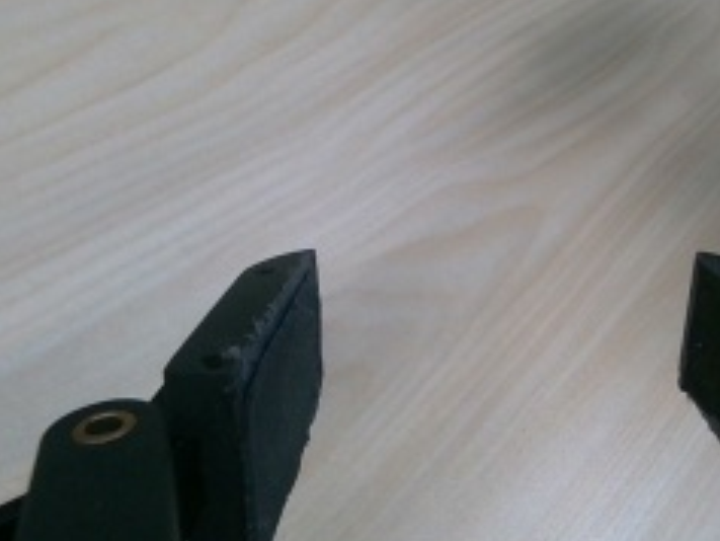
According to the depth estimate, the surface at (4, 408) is 17.8 cm from the camera.
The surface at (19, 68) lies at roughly 21.8 cm from the camera.
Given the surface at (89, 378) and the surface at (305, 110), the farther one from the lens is the surface at (305, 110).
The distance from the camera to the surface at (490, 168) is 24.7 cm.
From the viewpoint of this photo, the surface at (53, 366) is 18.4 cm away.
